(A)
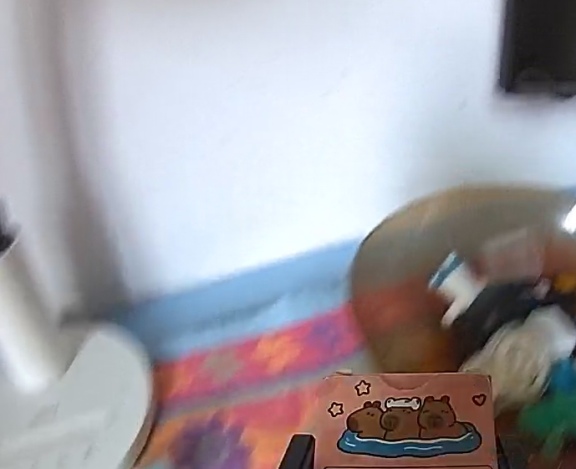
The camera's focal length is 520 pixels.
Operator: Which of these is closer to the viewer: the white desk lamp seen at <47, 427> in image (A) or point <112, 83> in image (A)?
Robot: white desk lamp seen at <47, 427> in image (A)
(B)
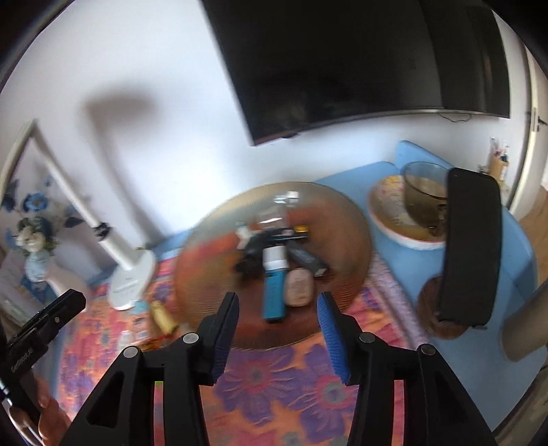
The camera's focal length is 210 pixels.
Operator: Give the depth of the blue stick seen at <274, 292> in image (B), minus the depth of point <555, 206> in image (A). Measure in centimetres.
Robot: -8.8
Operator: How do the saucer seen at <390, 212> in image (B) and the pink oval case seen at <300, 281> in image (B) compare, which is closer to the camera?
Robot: pink oval case
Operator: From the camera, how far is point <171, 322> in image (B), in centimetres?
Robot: 28.9
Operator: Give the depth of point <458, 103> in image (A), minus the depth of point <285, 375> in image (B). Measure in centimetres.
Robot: 23.4
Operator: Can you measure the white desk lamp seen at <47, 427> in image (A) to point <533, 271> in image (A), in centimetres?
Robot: 35.6
